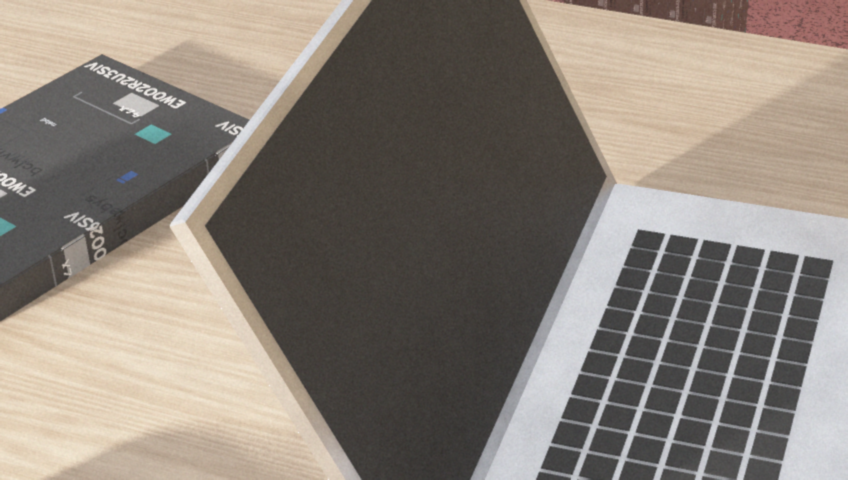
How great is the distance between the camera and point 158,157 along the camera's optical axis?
1084 mm

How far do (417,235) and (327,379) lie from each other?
0.115 meters

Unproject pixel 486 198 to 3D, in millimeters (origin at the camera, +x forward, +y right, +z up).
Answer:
(919, 32, 21)

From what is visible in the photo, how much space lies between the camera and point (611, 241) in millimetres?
1013

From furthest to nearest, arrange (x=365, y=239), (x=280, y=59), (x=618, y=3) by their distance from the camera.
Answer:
(x=618, y=3)
(x=280, y=59)
(x=365, y=239)

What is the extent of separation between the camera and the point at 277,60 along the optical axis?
3.995ft

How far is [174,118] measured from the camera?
112.0cm

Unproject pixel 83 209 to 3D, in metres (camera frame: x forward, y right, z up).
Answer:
(1.042, -0.199, 0.018)

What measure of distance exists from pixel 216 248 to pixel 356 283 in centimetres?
9.8

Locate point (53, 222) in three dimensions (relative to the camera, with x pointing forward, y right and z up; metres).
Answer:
(1.032, -0.215, 0.010)

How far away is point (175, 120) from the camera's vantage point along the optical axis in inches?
44.01

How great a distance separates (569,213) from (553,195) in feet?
0.061

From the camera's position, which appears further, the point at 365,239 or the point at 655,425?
the point at 655,425

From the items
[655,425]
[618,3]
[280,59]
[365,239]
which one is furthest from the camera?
[618,3]

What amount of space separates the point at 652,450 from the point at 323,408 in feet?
0.636

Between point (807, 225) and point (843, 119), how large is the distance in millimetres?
139

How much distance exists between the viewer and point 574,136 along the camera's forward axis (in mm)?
1024

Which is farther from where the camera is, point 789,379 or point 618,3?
point 618,3

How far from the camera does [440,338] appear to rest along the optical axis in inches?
33.50

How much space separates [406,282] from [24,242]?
0.286 metres

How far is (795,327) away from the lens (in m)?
0.942

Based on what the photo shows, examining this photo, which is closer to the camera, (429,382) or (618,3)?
(429,382)

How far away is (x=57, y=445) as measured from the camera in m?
0.909
